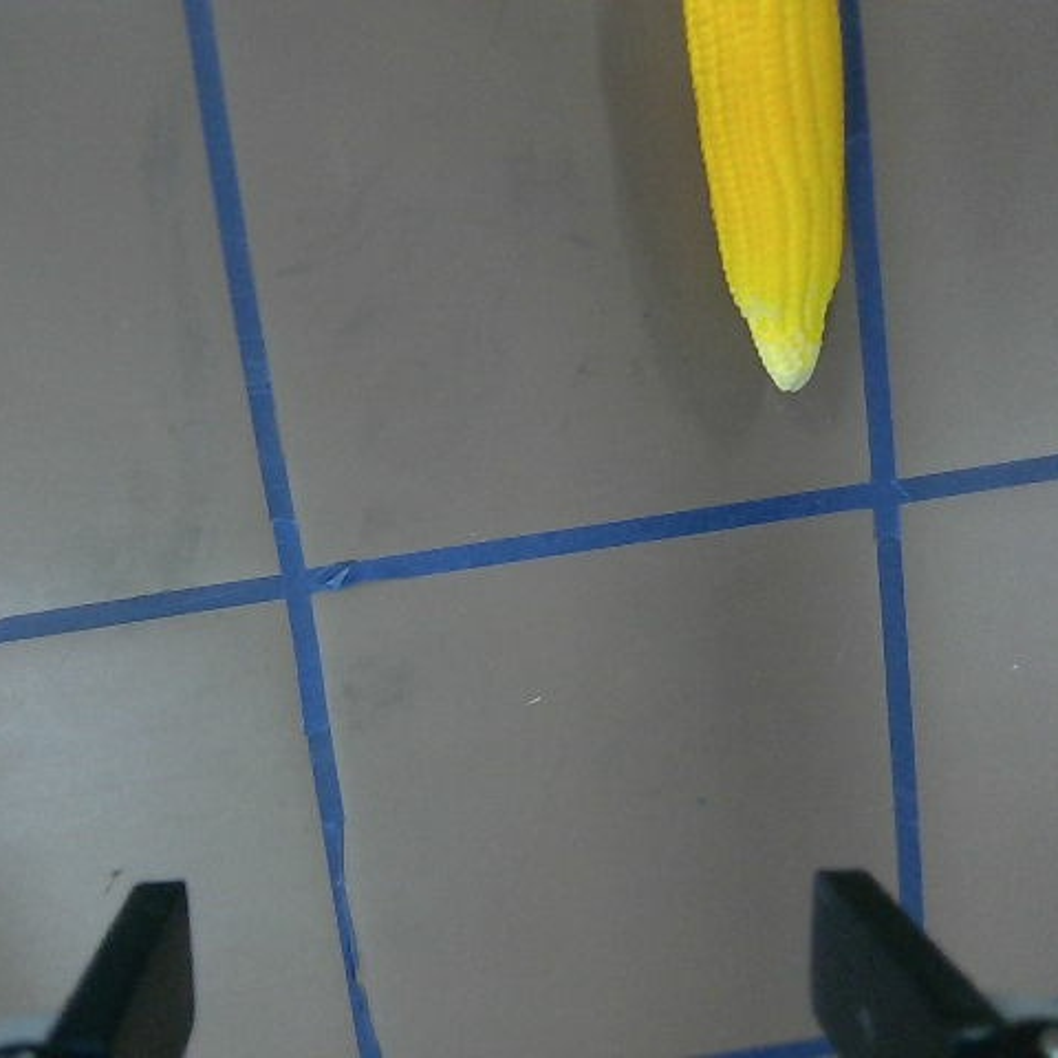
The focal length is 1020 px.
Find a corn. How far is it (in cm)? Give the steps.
Location: (770, 177)
Edge pixels: (710, 198), (844, 186)
Size in the image = sqrt((844 - 710)^2 + (198 - 186)^2) = 135 px
Actual size ≈ 4.5 cm
Depth = focal length * actual size / size in the image = 1020 * 4.5 / 135 = 34.0 cm
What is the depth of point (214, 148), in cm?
37.9
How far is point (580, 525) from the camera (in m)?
0.407
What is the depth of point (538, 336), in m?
0.394
